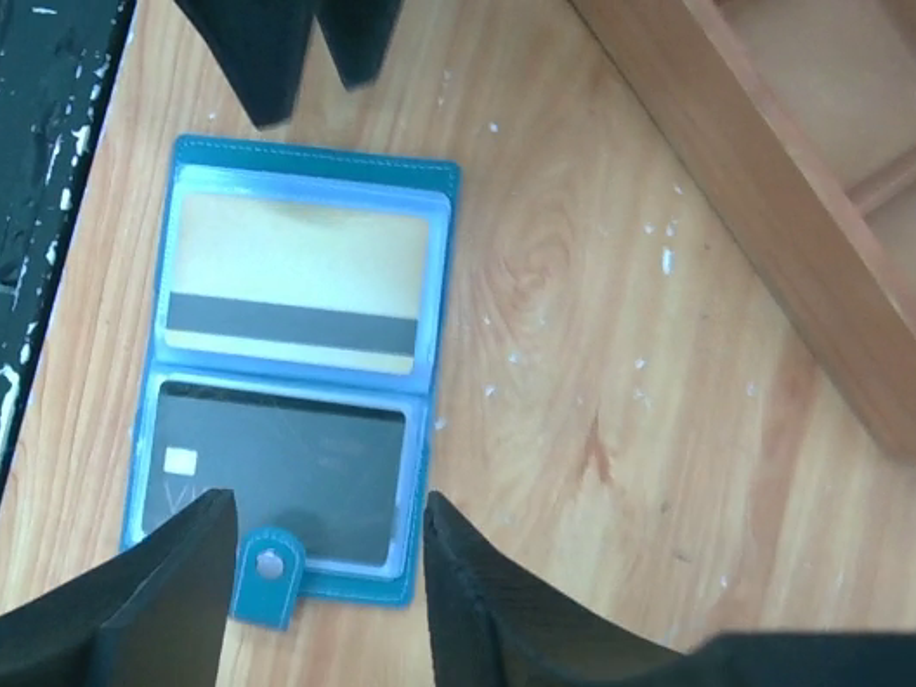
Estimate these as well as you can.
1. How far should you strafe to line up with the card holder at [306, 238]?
With respect to the gripper tips, the lateral displacement of the card holder at [306, 238] is 1.0 cm to the left.
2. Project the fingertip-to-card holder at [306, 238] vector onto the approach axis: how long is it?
The approach depth from the fingertips to the card holder at [306, 238] is about 12.8 cm.
